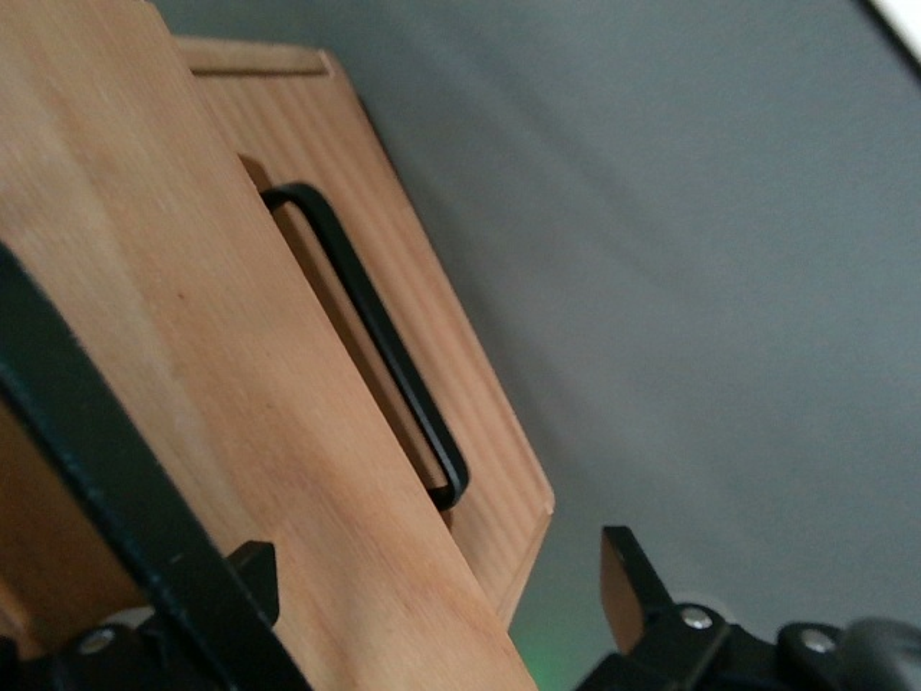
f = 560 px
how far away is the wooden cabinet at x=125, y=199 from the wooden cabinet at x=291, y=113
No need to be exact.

7 inches

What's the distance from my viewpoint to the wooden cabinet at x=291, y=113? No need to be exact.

11 inches

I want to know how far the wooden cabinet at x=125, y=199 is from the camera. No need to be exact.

5 inches

